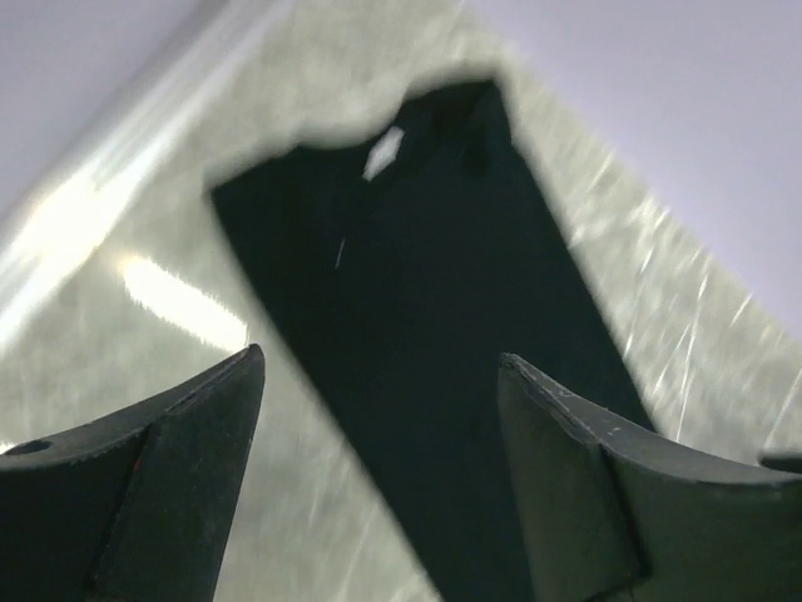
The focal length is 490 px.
How far must you still advance to be level with the dark cloth located at 453,275? Answer: 218 mm
State whether the dark cloth located at 453,275 appears left or right of the gripper. Answer: right
